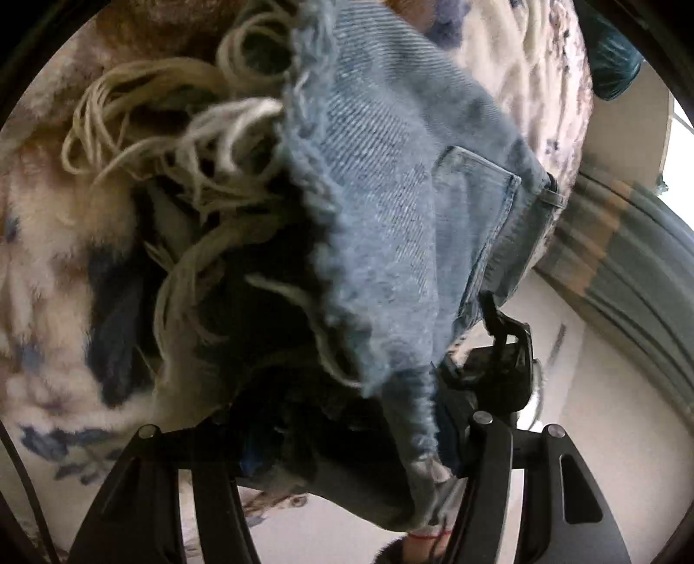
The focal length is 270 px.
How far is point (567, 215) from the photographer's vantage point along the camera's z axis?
40.32 inches

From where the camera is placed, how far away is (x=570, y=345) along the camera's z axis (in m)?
0.991

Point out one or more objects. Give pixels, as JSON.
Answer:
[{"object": "back pocket", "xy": [472, 217]}]

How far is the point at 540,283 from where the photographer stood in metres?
1.256

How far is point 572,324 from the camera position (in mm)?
1098

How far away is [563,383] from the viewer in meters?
0.842

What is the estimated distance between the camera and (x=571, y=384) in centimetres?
84.9

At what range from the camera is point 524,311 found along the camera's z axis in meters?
1.075
